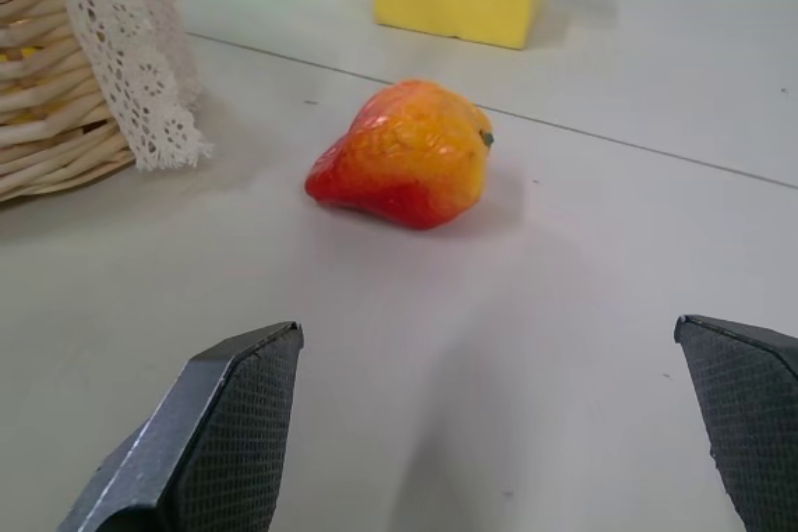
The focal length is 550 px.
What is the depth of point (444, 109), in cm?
18.4
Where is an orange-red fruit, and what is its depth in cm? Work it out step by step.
Position in the image: (408, 164)
Endpoints: (345, 135), (484, 171)
Apparent span = √((484 - 345)² + (171 - 135)²) = 144 px
True span ≈ 4.9 cm
Depth = focal length × true span / apparent span = 550 × 4.9 / 144 = 18.7 cm
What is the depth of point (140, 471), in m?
0.059
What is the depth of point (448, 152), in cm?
18.0
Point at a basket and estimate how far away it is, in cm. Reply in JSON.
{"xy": [63, 140], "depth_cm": 18.6}
